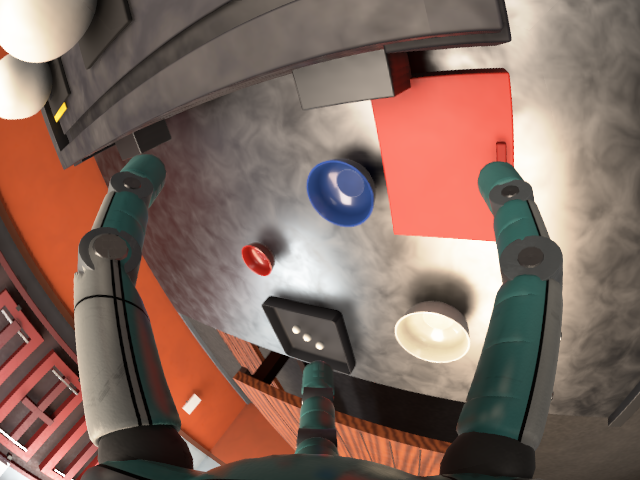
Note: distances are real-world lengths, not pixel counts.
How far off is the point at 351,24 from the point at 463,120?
179mm

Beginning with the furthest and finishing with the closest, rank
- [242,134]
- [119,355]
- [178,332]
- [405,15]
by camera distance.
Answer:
1. [178,332]
2. [242,134]
3. [405,15]
4. [119,355]

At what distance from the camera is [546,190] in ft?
1.001

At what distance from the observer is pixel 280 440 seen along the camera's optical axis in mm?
4260

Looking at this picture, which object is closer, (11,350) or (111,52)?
(111,52)

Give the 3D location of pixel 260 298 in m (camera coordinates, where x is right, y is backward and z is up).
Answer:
(-0.150, -0.762, -0.147)

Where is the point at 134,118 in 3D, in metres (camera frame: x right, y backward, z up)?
(-0.177, -0.245, 0.116)

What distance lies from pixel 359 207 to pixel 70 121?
19.57 inches

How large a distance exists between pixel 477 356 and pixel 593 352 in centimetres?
23.1

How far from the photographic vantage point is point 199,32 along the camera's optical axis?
0.619 ft

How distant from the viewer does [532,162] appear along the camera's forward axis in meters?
0.298

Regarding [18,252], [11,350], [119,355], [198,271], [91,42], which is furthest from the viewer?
[18,252]

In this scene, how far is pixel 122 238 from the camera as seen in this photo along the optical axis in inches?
2.80

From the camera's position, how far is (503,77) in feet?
0.701

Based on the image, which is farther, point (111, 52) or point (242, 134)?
point (242, 134)

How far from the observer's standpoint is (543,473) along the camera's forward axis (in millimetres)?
2184

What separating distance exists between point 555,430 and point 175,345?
4458 mm

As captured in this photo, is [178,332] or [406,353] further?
[178,332]

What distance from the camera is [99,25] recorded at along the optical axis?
0.692 ft

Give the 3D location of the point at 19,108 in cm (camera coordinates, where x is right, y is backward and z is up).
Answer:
(-44.3, -27.4, 19.4)

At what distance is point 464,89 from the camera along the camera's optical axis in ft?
0.783

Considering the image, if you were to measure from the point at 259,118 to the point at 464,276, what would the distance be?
40.0 cm

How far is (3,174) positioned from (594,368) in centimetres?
391.0
